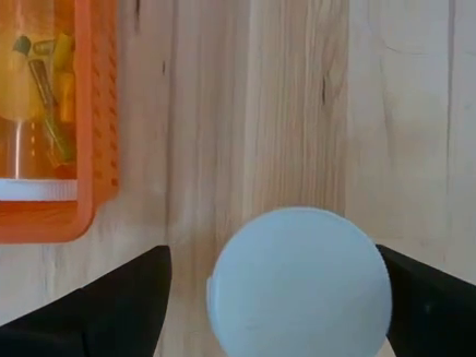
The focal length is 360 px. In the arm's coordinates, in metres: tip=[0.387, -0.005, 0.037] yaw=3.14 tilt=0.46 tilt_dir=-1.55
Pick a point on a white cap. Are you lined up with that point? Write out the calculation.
White cap: at (300, 297)
Going straight down, the gripper lands at: (272, 261)
Gap right in the image: about 0.005 m
Gap up in the image: about -0.008 m
Image right, in the arm's axes = (cos(yaw), sin(yaw)) = (cos(3.14), sin(3.14)) = (-1.000, 0.002)
Image up, in the arm's axes = (-sin(yaw), cos(yaw)) = (-0.002, -1.000)
Move = gap right * image right + gap up * image up = 0.005 * (-1.000, 0.002) + (-0.008) * (-0.002, -1.000) = (-0.005, 0.008) m
Goal = tip + move = (0.387, -0.005) + (-0.005, 0.008) = (0.382, 0.003) m
Length of the move = sqrt((-0.005)^2 + 0.008^2) = 0.009 m
Lined up (within 0.02 m)? 0.009 < 0.02, so yes
